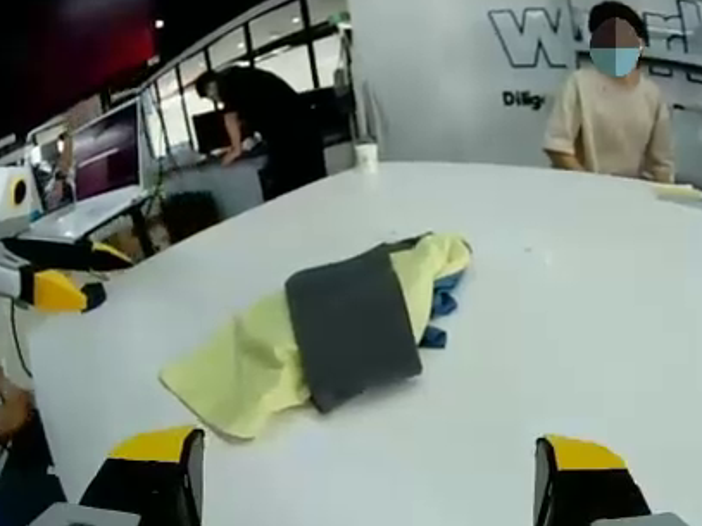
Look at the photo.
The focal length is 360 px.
In terms of distance to the camera, between pixel (583,92) and pixel (595,406) the larger belongs to pixel (583,92).
Between pixel (449,366) and pixel (556,207), the nearer to the camera turns out to be pixel (449,366).
Pixel (207,442) has a depth from the camera of 26.8 centimetres.
The real-world distance between pixel (595,406) and pixel (583,92) is approximately 120.8 centimetres.
From where the picture was taken, pixel (197,407) is about 29.9 centimetres away.
